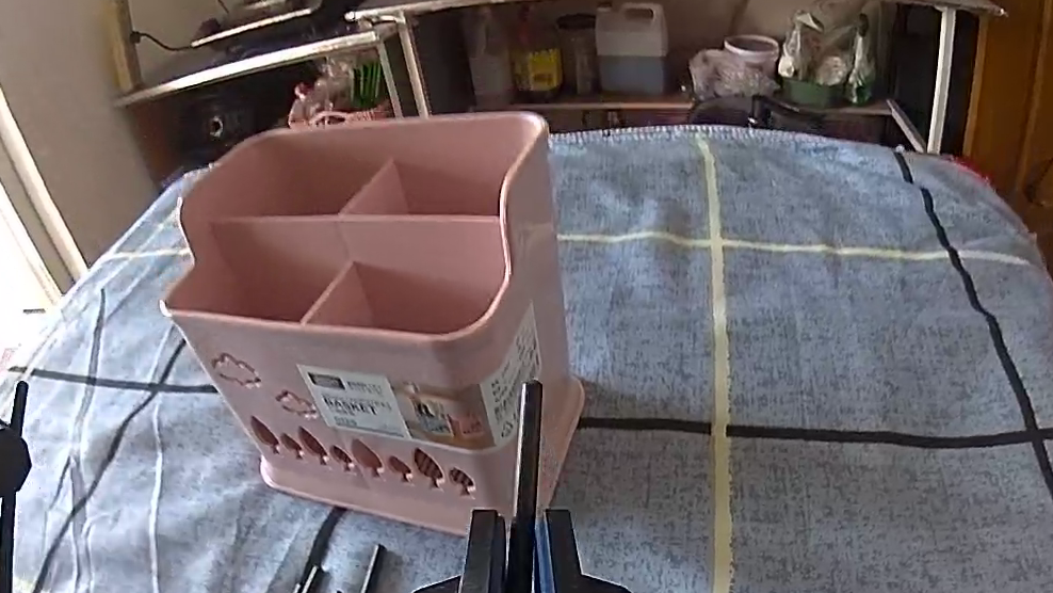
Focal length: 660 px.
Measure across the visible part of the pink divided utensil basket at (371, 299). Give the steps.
Real size ≈ 17.2 cm
Edge pixels: (353, 125), (388, 516)
Size in pixels = √((388 - 353)² + (516 - 125)²) = 393 px
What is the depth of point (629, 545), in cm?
25.1
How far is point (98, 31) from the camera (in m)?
1.133
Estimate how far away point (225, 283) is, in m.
0.269
